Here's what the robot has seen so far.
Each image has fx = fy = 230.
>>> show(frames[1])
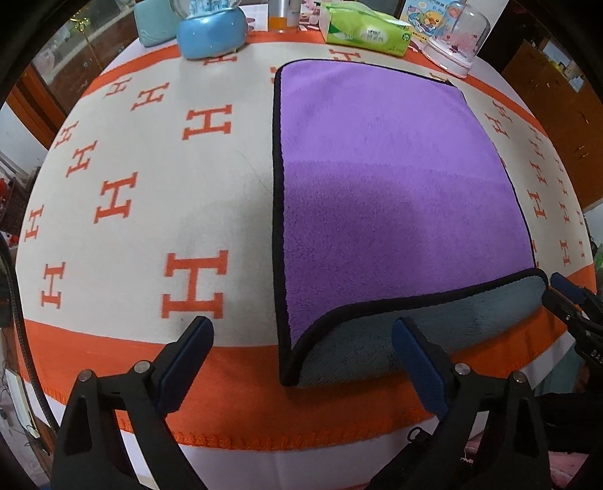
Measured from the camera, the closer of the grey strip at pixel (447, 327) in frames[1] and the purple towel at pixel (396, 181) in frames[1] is the grey strip.
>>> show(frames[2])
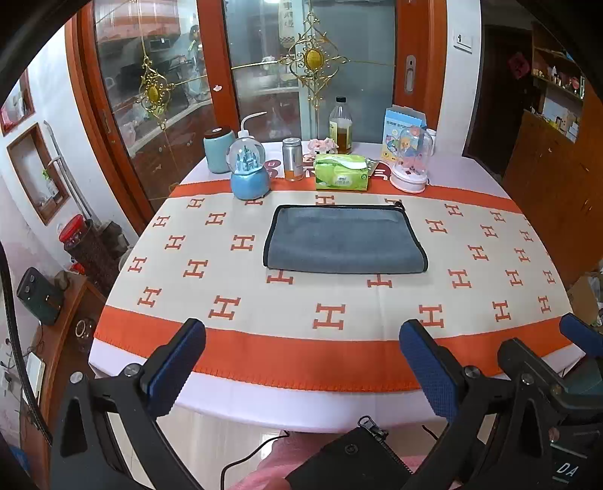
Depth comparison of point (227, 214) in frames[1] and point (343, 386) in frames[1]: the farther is point (227, 214) in frames[1].
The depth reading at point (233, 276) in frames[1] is 0.145 m.
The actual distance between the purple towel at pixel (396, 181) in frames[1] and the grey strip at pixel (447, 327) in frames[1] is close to 0.119 m.
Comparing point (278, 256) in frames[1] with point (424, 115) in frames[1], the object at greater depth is point (424, 115) in frames[1].
